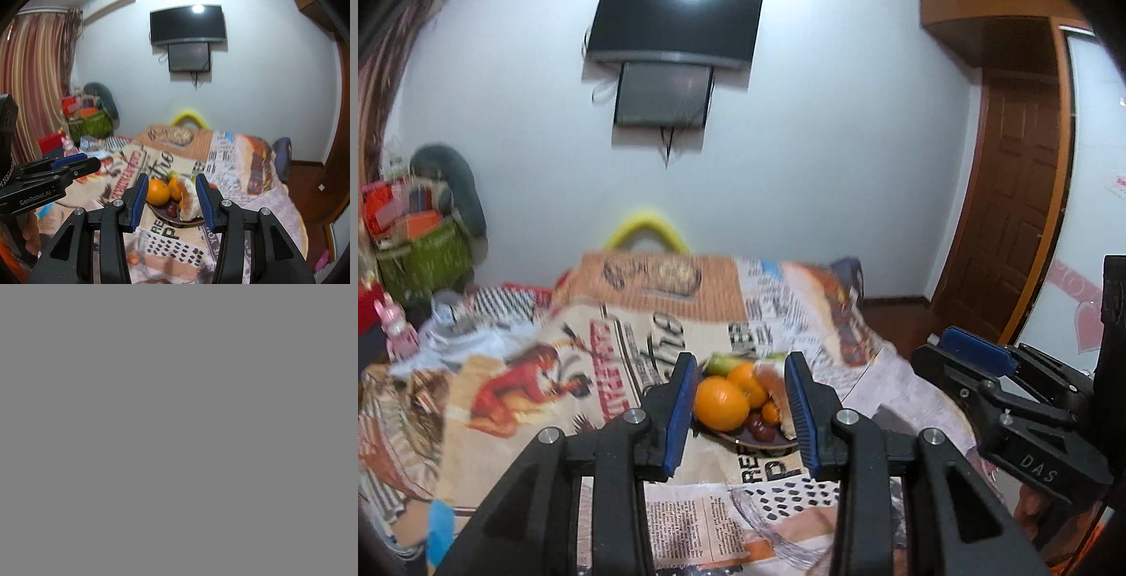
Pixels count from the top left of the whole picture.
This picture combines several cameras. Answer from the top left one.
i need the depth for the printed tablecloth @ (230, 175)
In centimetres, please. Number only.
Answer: 41.8
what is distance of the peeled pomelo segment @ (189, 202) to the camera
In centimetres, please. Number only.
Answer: 27.0
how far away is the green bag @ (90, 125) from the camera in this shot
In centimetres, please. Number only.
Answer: 131.4
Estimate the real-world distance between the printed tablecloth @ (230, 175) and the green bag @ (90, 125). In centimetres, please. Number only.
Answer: 144.5
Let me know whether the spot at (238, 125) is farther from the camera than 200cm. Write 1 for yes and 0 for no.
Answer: 0
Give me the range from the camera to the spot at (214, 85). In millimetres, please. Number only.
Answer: 1161
